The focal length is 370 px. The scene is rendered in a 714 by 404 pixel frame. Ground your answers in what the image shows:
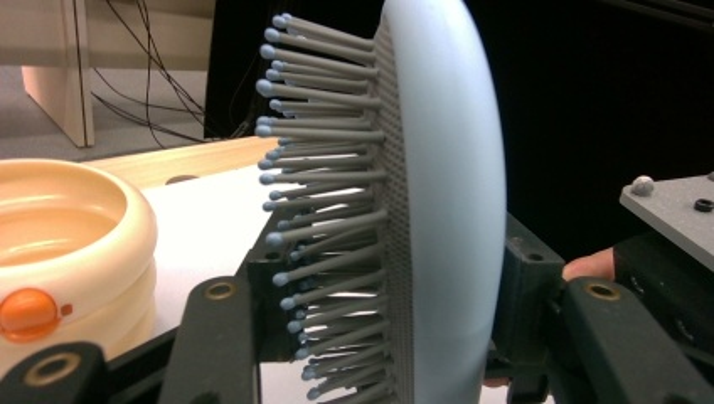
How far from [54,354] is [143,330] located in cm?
18.4

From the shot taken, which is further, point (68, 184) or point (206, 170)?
point (206, 170)

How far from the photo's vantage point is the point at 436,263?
2.49 inches

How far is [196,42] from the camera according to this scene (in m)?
1.649

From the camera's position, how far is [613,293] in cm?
6.8

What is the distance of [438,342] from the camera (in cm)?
6.7

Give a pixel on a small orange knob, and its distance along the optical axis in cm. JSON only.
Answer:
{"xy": [29, 312], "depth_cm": 13.3}

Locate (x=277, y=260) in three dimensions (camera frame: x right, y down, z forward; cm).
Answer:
(-1.7, 1.3, 7.9)

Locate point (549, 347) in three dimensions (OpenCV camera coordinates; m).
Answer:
(0.041, 0.031, 0.075)

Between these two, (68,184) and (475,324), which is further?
(68,184)

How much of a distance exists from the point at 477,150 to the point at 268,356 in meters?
0.062

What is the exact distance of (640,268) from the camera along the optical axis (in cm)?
13.2

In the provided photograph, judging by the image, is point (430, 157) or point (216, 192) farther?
point (216, 192)

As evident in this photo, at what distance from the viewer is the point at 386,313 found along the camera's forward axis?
78mm

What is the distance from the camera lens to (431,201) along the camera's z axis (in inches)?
2.42

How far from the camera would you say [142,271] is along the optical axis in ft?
0.585

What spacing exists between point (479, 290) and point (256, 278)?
0.046 meters

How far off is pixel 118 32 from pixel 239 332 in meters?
1.732
